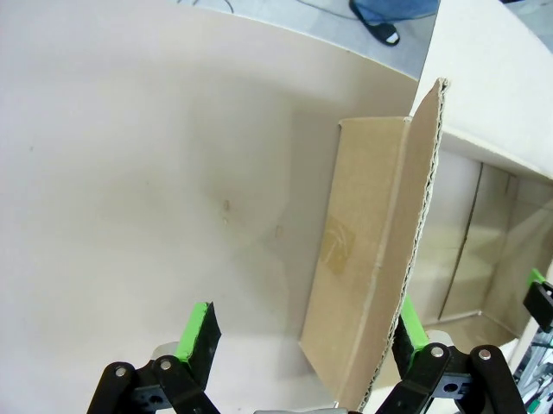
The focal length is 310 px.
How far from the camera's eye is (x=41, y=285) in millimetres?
245

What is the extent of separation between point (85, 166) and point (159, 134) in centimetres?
7.2

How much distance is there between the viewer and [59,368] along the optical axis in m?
0.268

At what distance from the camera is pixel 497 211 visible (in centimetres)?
39.9

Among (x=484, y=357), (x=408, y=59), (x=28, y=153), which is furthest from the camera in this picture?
(x=408, y=59)

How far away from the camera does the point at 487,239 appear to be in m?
0.405

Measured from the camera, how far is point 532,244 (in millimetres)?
369

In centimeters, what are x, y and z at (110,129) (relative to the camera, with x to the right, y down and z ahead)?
(-14.2, -7.0, 23.6)

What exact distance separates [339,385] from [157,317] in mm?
188

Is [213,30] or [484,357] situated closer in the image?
[484,357]

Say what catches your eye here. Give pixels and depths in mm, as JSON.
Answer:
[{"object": "box", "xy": [363, 260], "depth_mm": 240}]

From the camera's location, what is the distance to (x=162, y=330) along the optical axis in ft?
0.965

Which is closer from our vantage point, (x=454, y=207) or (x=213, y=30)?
(x=213, y=30)

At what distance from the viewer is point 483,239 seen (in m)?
0.401

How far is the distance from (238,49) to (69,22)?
6.33 inches

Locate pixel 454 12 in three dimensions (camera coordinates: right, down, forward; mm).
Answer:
(133, -149, 173)

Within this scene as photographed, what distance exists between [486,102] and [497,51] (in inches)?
1.90

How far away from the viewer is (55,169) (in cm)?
22.8
